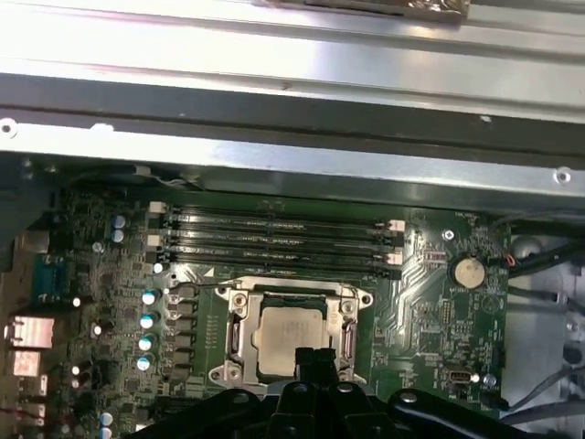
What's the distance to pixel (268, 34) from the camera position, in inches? 10.4
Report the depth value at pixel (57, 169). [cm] 18.0
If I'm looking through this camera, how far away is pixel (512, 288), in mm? 254
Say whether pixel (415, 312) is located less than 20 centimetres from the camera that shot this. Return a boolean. False
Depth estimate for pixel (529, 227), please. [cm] 25.6
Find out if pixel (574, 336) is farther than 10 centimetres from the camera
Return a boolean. True
